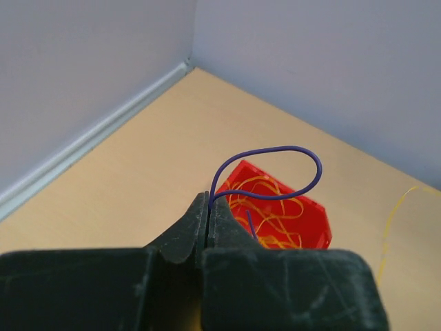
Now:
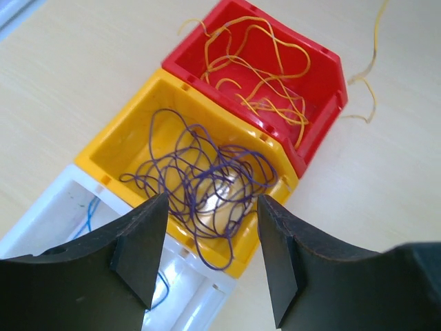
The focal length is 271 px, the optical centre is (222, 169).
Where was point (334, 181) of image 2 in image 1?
hidden
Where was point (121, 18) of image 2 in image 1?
[149, 167]
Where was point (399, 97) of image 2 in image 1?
[367, 229]
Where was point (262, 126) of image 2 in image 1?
hidden
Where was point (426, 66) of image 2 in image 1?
[380, 204]
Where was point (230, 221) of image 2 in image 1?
out of view
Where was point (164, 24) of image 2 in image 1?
[183, 172]
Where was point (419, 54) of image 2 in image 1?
[373, 195]
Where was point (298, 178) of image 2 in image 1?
hidden
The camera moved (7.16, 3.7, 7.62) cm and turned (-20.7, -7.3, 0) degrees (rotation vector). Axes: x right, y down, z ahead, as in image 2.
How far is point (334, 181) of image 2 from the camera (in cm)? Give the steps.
Match in image 1: hidden, so can't triangulate
Estimated depth ≈ 32.4 cm
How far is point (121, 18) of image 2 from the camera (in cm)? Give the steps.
Match in image 1: (149, 167)
Lens distortion: small
Without the rotation = (149, 167) rotated by (20.7, 7.3, 0) degrees = (182, 66)
Shift in x = 182 - 121 = 61 px
Pixels from centre = 182 - 222 = -40 px
Depth = (focal length · move right - pixels from centre · move ahead) / shift = (271 · 7.16 - (-40) · 7.62) / 61 = (1940.36 - (-304.8)) / 61 = 2245.16 / 61 = 36.8 cm
